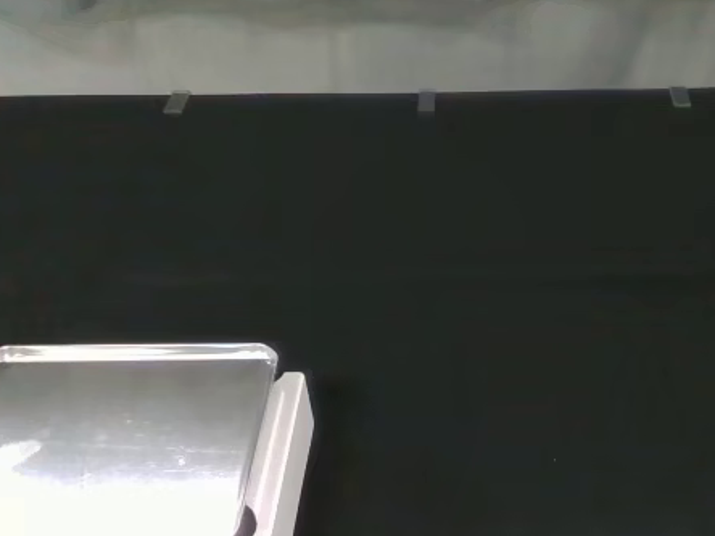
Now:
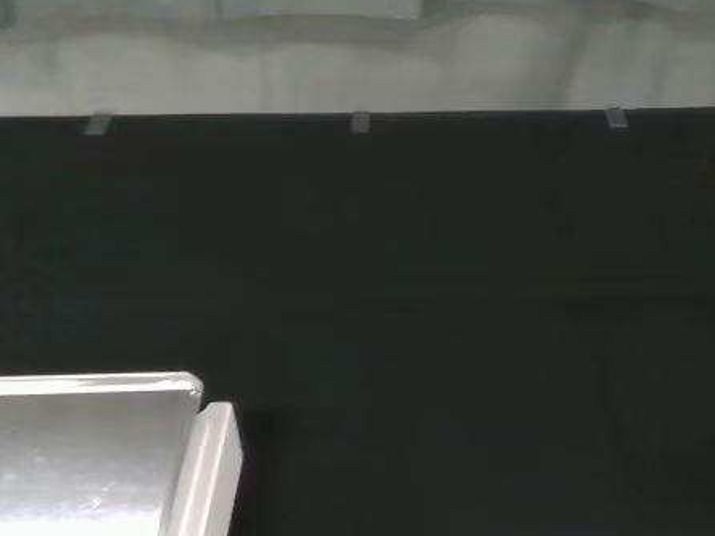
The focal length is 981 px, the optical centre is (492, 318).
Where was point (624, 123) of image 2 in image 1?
[687, 102]
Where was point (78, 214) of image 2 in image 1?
[159, 190]
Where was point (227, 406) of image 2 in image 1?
[300, 376]
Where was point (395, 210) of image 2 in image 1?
[459, 188]
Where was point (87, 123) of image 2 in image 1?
[167, 102]
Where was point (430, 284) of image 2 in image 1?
[493, 261]
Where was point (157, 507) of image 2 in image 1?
[237, 468]
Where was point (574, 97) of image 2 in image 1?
[638, 75]
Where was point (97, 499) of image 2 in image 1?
[182, 459]
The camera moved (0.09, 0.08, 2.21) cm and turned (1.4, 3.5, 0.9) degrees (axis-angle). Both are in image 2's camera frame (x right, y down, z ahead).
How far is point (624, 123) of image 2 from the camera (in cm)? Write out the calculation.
Match in image 1: (687, 102)
Lens distortion: small
Corrected for the turn = (687, 102) rotated by (-1.4, -3.5, -0.9) degrees = (621, 127)
Shift in y = 127 − 123 = 4 px, too small to triangulate
Depth by eye ≈ 102.4 cm
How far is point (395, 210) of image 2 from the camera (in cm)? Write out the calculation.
Match in image 1: (459, 188)
Lens distortion: small
Corrected for the turn = (459, 188) rotated by (-1.4, -3.5, -0.9) degrees = (397, 213)
Shift in y = 213 − 210 = 3 px, too small to triangulate
Depth by eye ≈ 88.0 cm
